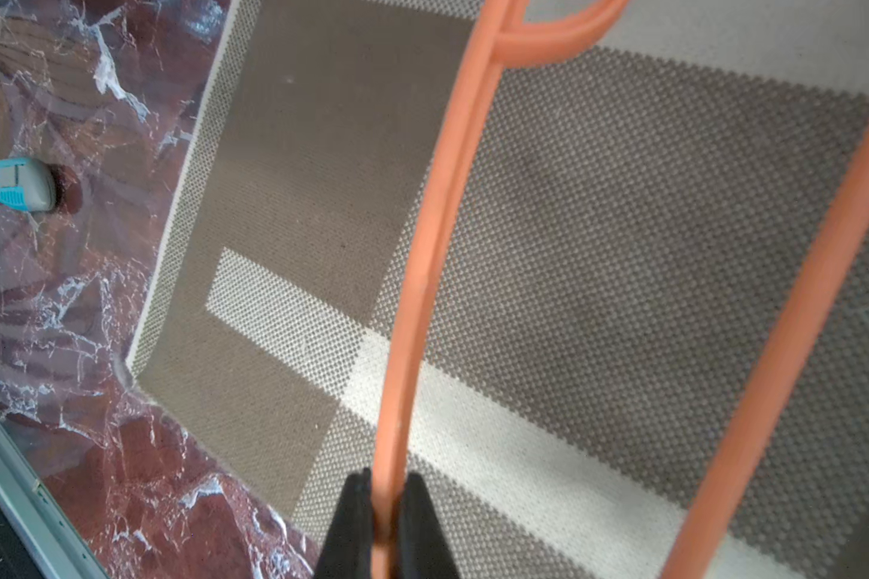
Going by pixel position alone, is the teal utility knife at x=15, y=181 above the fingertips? Yes.
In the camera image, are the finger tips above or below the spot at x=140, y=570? Above.
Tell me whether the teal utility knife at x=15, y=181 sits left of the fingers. Yes.
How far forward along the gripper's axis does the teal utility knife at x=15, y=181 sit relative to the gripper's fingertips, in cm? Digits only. 20.5
